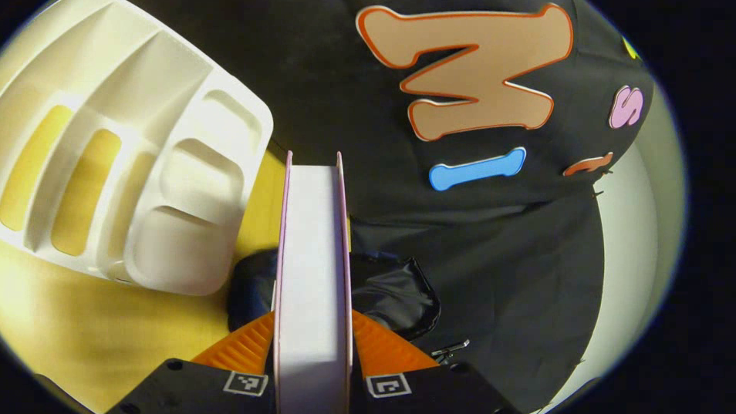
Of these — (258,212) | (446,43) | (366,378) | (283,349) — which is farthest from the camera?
(258,212)

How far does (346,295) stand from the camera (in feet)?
0.372

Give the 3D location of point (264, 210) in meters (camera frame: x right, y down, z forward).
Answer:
(-0.215, 0.010, 0.490)

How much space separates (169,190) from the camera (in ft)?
0.473

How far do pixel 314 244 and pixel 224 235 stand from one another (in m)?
0.126

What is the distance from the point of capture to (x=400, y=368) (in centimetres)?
7.8

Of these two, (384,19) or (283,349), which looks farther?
(384,19)

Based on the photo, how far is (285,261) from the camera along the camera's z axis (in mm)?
119

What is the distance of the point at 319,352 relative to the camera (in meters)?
0.094

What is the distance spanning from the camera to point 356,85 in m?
0.314

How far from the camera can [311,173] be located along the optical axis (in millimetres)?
153

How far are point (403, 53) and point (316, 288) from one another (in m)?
0.307

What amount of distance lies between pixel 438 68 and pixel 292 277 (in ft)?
1.069

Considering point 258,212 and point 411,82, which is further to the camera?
point 258,212

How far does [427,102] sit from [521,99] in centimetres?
16.6

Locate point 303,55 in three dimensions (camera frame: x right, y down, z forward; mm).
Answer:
(-71, -219, 254)

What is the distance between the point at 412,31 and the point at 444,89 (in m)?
0.115

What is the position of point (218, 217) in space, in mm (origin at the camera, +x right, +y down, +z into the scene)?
(-132, 12, 194)

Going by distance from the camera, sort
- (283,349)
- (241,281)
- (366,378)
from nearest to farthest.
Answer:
(366,378), (283,349), (241,281)

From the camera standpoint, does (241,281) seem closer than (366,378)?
No

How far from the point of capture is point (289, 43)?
233 millimetres

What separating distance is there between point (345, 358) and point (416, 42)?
1.119ft

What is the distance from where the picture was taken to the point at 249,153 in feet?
0.733
